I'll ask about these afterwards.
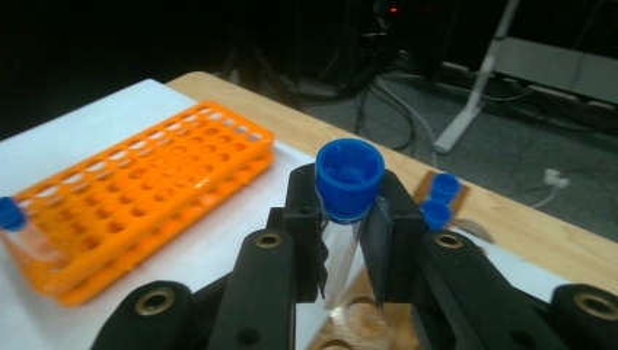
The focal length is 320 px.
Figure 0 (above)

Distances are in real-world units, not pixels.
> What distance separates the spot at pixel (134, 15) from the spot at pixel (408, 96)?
My estimate is 133.3 cm.
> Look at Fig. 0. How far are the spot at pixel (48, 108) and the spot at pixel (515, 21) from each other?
Looks like 194.2 cm.
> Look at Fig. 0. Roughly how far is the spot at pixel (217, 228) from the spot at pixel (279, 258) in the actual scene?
It's about 27.4 cm.
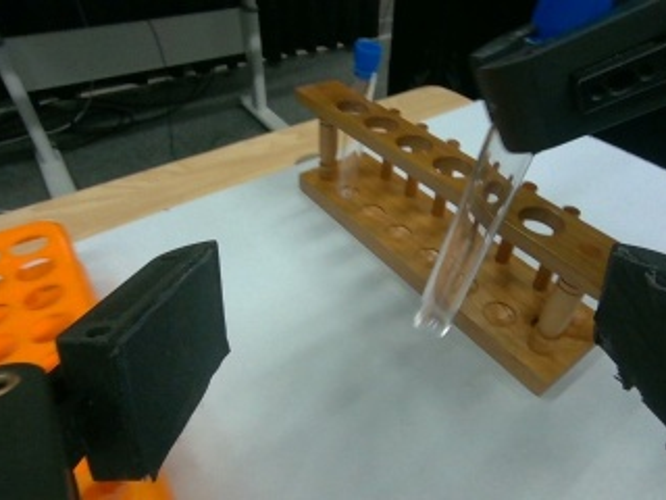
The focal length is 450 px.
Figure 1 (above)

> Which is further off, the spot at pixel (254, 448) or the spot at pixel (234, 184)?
The spot at pixel (234, 184) is farther.
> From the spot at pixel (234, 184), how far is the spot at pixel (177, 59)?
About 138.8 cm.
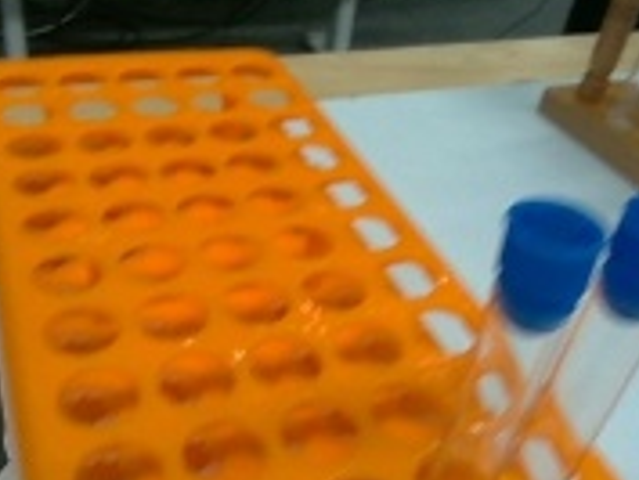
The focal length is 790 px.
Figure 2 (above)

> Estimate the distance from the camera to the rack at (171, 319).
I'd say 20.4 cm.
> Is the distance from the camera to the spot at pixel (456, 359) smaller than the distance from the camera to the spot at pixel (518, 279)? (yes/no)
no
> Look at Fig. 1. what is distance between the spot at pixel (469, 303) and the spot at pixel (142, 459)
Looks like 22.8 cm.
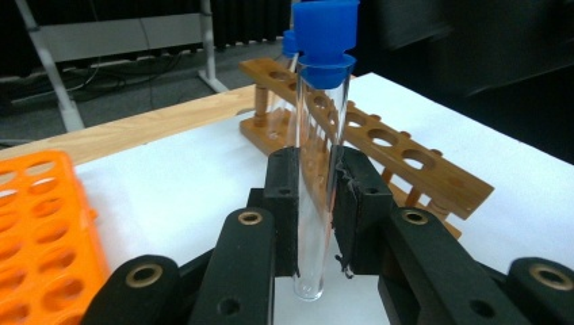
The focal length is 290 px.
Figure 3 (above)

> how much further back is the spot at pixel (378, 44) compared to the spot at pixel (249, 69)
by 83.8 cm
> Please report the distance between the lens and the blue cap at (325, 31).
Looks like 6.0 cm.
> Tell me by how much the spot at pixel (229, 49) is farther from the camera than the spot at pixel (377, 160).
Roughly 207.8 cm.
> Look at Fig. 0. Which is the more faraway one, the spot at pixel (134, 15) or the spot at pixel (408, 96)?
Probably the spot at pixel (408, 96).
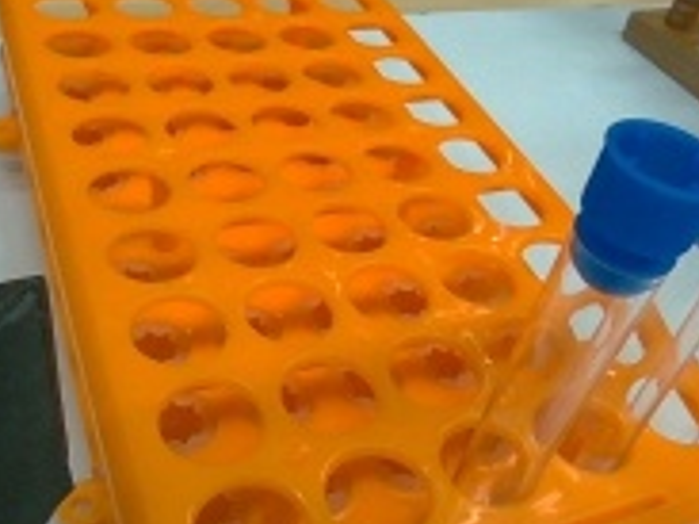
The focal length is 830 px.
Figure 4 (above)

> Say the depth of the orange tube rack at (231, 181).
That's 20.4 cm.
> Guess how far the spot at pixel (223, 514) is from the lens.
Depth: 13.9 cm.
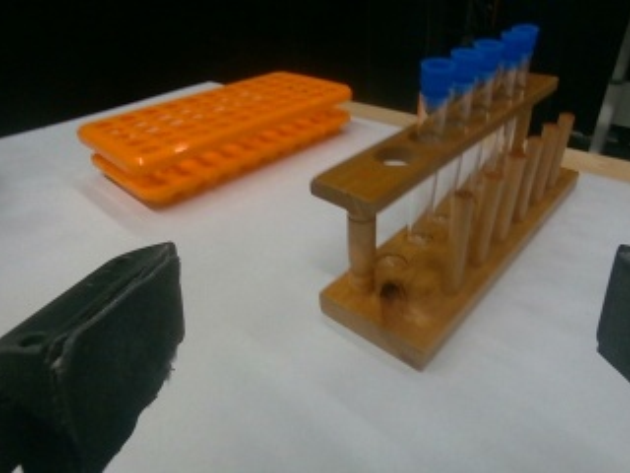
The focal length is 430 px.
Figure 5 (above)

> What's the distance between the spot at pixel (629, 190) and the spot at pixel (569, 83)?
Estimated: 188.6 cm.
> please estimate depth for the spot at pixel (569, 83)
Estimated at 185.1 cm.
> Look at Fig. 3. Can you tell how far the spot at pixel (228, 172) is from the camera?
29.5 cm or so.
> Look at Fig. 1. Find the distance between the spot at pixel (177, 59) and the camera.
I'd say 159.5 cm.
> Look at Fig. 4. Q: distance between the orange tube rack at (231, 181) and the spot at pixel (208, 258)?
3.2 cm or so.
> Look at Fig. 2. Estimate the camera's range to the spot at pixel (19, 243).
The camera is 21.3 cm from the spot at pixel (19, 243).
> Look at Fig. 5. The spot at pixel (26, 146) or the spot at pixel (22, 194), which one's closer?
The spot at pixel (22, 194) is nearer the lens.
